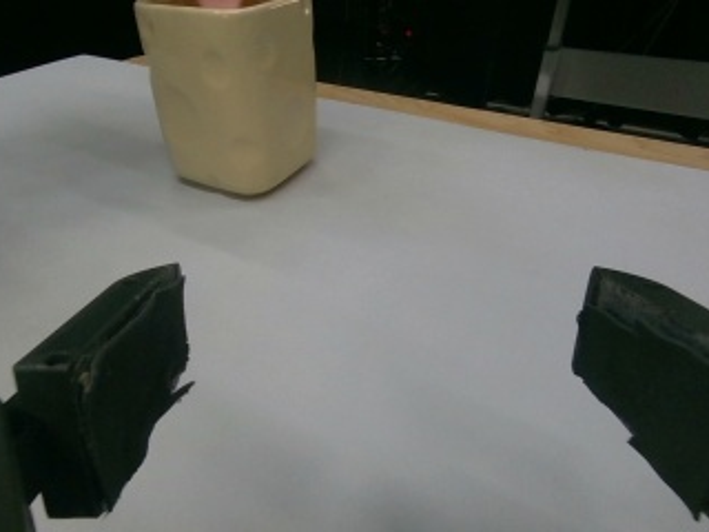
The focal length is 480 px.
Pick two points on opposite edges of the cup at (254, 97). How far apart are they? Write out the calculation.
True size ≈ 9.8 cm
Edge pixels: (156, 97), (315, 97)
Size in the image = 315 - 156 = 159 px
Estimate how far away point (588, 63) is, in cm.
147.5
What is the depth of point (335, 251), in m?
0.263
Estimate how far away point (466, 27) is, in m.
1.638
